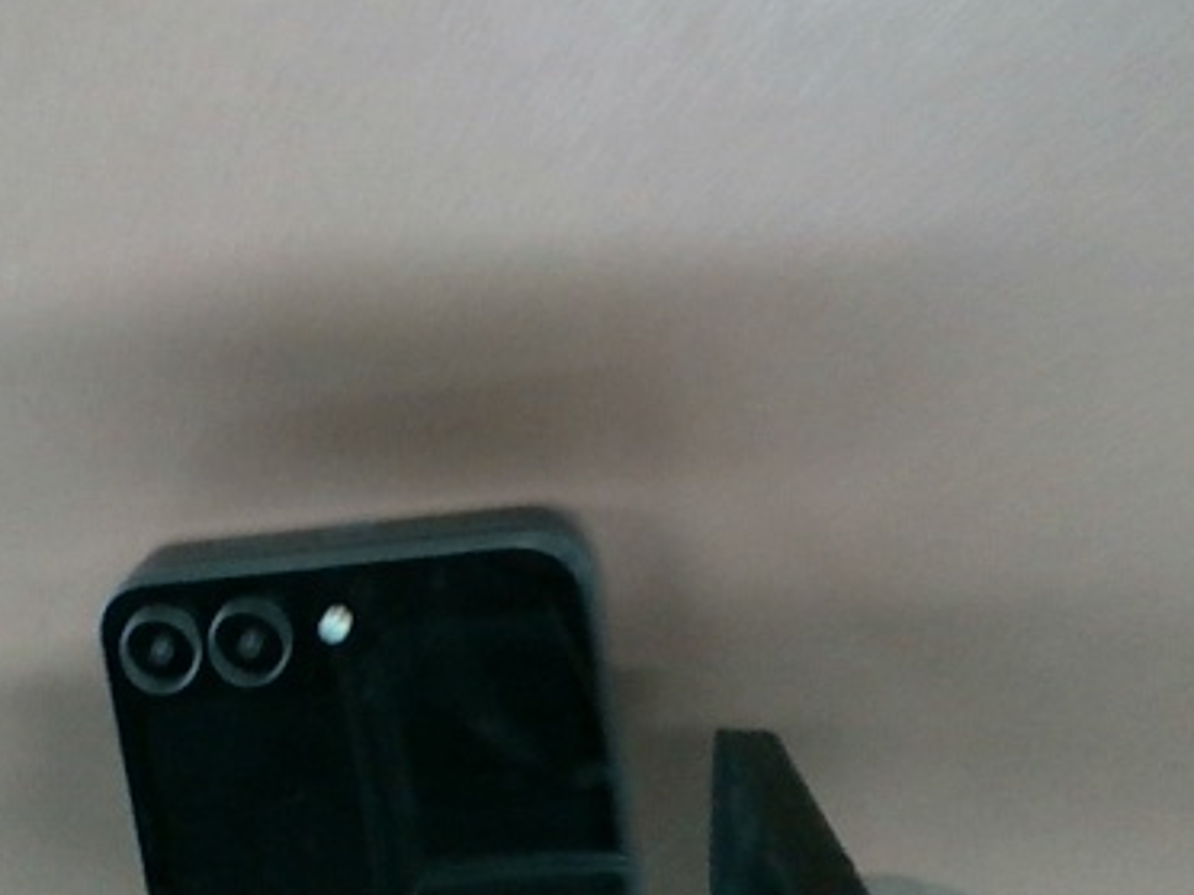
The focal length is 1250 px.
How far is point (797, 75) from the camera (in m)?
0.166
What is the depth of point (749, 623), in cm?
17.7
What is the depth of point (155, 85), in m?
0.176
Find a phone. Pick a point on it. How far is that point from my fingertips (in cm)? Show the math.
Where the fingertips would meet: pixel (346, 760), depth ≈ 16.4 cm
Phone: pixel (361, 710), depth ≈ 16.9 cm
Ahead = object depth − fingertip depth = 16.9 − 16.4 = 0.5 cm
Right of the fingertips ≈ 0.2 cm
Down from the fingertips ≈ -0.5 cm
Total distance = √(ahead² + right² + down²) = √(0.5² + 0.2² + (-0.5)²) = 0.7 cm
